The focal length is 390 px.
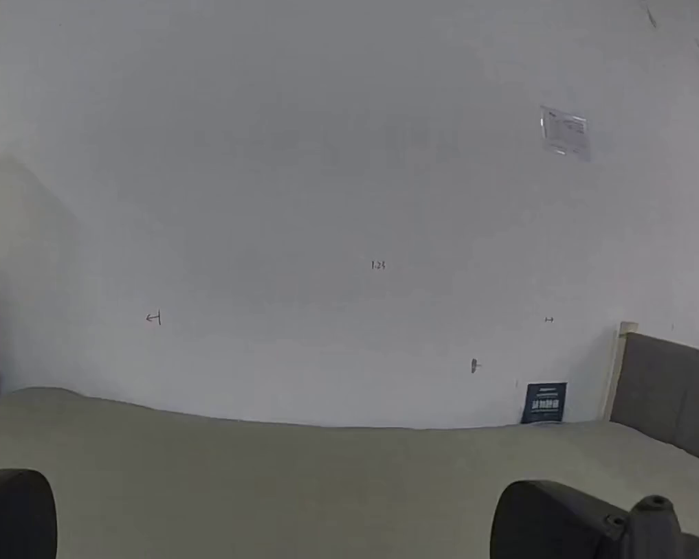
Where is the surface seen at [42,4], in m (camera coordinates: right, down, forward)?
(-1.076, -1.076, 0.896)

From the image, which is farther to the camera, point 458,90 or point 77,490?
point 458,90

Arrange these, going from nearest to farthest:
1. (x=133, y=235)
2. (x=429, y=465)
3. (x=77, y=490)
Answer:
(x=77, y=490)
(x=429, y=465)
(x=133, y=235)

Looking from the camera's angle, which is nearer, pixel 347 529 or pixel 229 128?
pixel 347 529

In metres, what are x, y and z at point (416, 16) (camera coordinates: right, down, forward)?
(0.256, -0.867, 1.107)

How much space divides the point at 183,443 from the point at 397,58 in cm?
125.2

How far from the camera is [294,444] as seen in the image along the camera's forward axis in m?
0.91

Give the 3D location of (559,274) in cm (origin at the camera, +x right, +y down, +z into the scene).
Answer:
(71.1, -2.3, 121.4)

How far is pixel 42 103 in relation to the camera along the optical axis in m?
0.93

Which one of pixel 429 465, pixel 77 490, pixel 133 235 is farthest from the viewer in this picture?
pixel 133 235

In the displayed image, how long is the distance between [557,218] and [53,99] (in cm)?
171.7

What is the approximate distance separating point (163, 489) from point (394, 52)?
1.32m

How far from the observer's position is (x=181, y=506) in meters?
0.57

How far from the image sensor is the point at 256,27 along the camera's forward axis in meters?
1.03

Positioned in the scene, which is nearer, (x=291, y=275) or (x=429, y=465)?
(x=429, y=465)

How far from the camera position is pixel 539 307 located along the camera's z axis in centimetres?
120.6

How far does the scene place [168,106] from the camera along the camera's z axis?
1003 millimetres

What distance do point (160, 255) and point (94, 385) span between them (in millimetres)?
475

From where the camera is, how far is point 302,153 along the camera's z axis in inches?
42.12

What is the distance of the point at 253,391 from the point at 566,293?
1066 millimetres

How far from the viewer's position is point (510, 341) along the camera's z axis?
1194 mm

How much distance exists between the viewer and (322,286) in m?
1.09

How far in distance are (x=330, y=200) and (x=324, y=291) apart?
25.7cm
